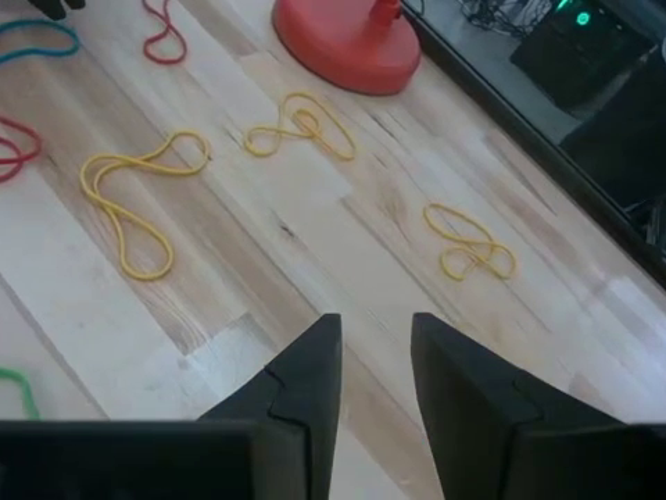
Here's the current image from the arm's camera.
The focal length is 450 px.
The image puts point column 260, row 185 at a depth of 0.312 m.
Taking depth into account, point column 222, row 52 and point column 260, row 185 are 0.135 m apart.
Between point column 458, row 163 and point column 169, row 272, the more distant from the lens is point column 458, row 163.
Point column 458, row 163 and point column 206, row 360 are 0.293 m apart.
